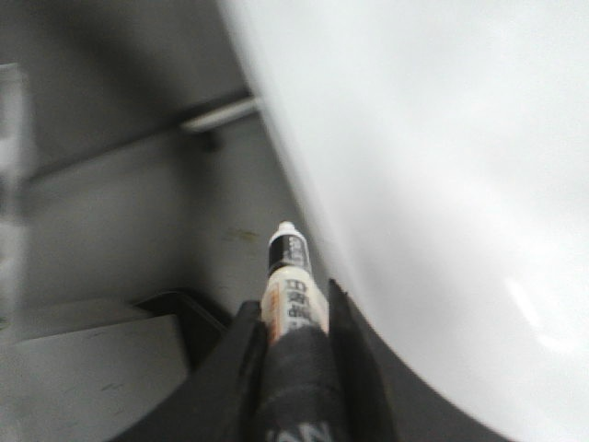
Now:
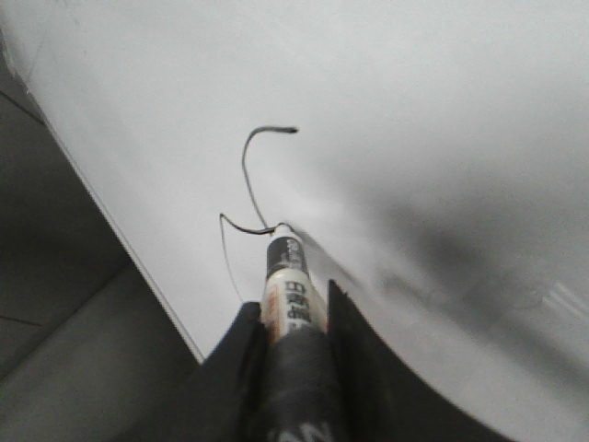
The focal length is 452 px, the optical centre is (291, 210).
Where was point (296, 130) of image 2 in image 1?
out of view
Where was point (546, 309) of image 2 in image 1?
out of view
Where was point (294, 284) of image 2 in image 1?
moved
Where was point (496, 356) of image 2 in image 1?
out of view
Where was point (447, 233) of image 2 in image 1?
out of view
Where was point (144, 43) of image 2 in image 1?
out of view
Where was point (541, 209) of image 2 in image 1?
out of view
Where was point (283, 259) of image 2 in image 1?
moved
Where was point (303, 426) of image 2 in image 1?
on the gripper
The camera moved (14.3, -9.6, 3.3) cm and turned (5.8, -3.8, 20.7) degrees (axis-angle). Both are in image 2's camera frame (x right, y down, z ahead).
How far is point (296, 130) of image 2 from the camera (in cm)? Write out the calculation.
Match in image 1: out of view, so can't triangulate
Depth by eye ≈ 16.3 cm
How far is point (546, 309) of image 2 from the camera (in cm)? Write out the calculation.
Match in image 1: out of view, so can't triangulate
Depth by eye ≈ 11.4 cm
